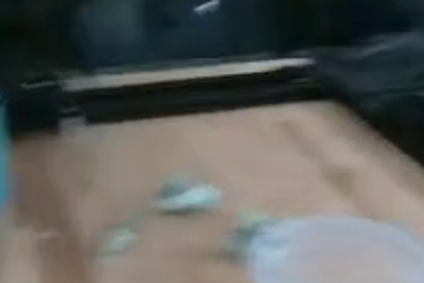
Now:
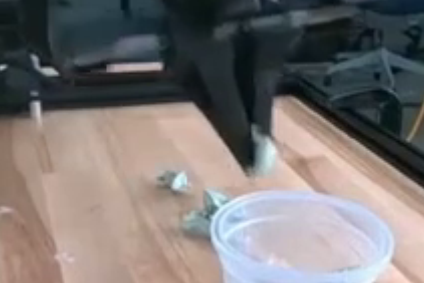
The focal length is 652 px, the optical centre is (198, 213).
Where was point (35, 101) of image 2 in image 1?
[70, 116]
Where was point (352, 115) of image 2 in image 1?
[390, 120]
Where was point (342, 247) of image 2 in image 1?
[387, 276]
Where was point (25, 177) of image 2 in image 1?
[63, 198]
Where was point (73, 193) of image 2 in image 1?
[111, 214]
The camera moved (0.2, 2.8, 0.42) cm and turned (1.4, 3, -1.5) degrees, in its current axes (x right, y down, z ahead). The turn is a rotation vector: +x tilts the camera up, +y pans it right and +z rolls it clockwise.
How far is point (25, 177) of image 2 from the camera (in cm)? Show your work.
Same point in image 1: (63, 198)
Lens distortion: small
Corrected for the turn = (63, 198) rotated by (-1.4, -3, 1.5) degrees = (27, 210)
Shift in y = 210 - 177 = 33 px
Pixels from centre = 210 - 213 = -3 px
Depth = (focal length * move down - pixels from centre * move ahead) / shift = (652 * 2.8 - (-3) * 0.42) / 33 = (1825.6 - (-1.26)) / 33 = 1826.86 / 33 = 55.4 cm
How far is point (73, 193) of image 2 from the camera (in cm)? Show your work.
Same point in image 1: (111, 214)
Lens distortion: small
Corrected for the turn = (111, 214) rotated by (-1.4, -3, 1.5) degrees = (76, 227)
Shift in y = 227 - 193 = 34 px
Pixels from centre = 227 - 213 = 14 px
Depth = (focal length * move down - pixels from centre * move ahead) / shift = (652 * 2.8 - 14 * 0.42) / 34 = (1825.6 - 5.88) / 34 = 1819.72 / 34 = 53.5 cm
